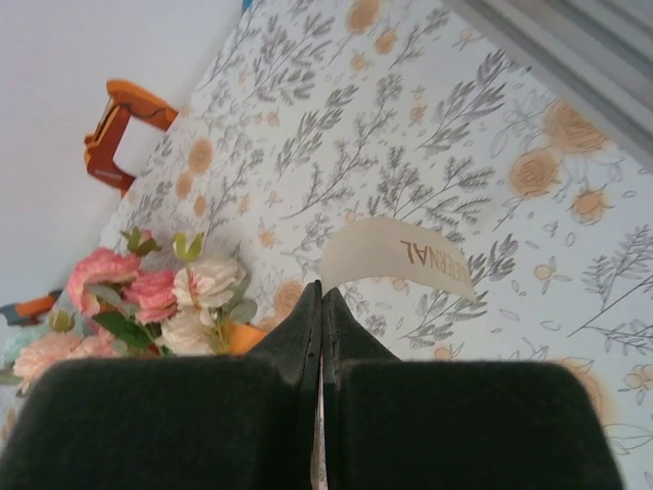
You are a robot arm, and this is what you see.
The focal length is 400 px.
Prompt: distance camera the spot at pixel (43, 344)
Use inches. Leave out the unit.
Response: 17.8

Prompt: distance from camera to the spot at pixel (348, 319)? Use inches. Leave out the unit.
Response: 4.3

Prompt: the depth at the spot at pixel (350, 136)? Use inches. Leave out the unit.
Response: 13.4

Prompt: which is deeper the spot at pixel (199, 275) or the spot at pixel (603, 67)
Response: spot at pixel (199, 275)

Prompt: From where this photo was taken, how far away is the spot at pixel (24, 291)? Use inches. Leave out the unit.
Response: 23.2

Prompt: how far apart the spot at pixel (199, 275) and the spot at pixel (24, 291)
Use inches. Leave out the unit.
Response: 16.1

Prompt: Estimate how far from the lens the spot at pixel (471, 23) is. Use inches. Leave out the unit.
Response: 11.5

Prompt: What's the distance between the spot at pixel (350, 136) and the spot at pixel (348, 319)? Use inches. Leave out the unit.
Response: 10.2

